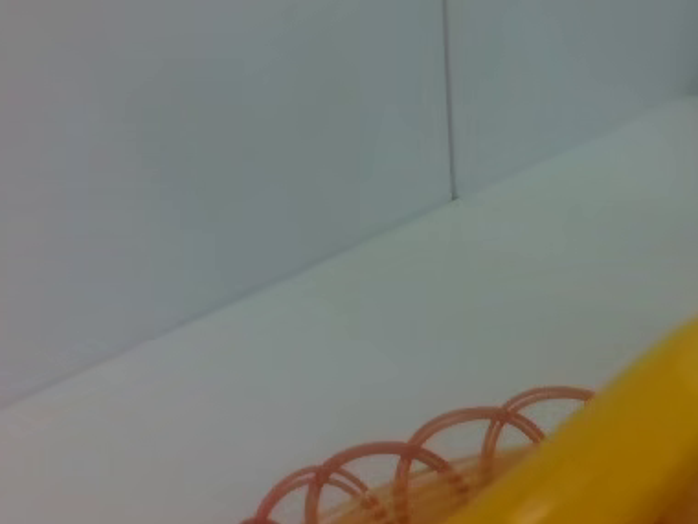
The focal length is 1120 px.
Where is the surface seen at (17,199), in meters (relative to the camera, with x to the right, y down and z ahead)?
(-0.138, -0.026, 0.468)

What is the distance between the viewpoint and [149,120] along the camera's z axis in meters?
0.511

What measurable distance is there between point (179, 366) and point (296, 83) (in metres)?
0.162

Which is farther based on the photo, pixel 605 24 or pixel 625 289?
pixel 605 24

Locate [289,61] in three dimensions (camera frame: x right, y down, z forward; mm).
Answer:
(-31, -103, 571)

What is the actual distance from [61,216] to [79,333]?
57 mm

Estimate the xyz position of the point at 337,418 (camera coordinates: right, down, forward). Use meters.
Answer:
(-0.005, 0.064, 0.461)

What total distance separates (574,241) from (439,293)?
100 millimetres

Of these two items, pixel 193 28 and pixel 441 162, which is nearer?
pixel 193 28

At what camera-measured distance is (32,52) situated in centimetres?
45.8

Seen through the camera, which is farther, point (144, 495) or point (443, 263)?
point (443, 263)

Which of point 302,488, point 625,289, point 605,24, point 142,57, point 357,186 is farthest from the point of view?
point 605,24

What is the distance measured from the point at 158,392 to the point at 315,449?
89 mm

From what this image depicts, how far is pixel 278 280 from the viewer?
0.600 meters

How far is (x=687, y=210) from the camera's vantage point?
2.181 feet

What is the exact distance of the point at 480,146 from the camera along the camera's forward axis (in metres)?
0.716

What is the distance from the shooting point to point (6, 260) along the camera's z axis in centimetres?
47.1

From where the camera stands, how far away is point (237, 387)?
0.491 metres

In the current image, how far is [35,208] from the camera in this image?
47.6cm

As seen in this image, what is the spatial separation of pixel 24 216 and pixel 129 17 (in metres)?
0.099

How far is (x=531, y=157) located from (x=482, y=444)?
0.373 meters

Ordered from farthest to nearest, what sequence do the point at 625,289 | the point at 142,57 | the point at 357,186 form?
the point at 357,186
the point at 625,289
the point at 142,57

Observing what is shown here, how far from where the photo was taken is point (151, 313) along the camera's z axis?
0.538 m
